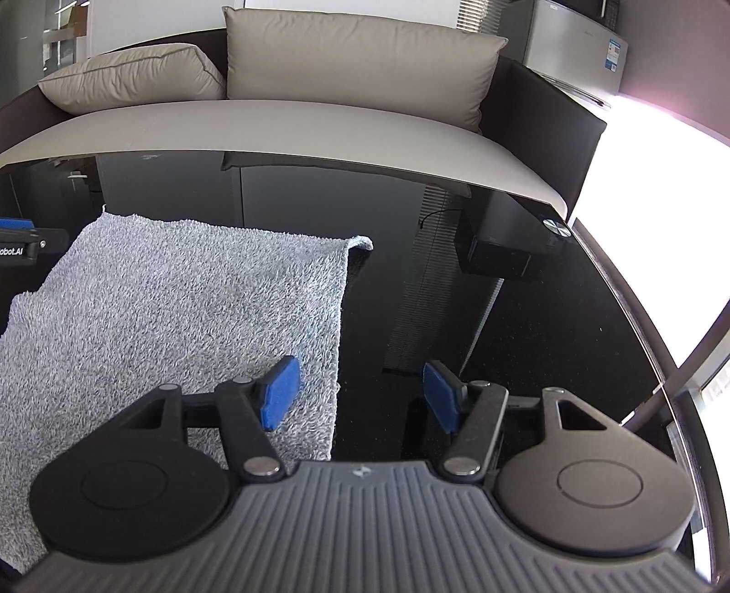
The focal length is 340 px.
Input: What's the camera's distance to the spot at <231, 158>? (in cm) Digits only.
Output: 43.3
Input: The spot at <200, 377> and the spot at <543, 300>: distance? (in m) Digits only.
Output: 0.272
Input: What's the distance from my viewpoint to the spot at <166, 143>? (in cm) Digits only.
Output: 60.9
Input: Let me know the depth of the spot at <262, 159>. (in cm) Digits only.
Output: 43.8
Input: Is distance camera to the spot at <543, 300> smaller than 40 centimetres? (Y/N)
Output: Y.
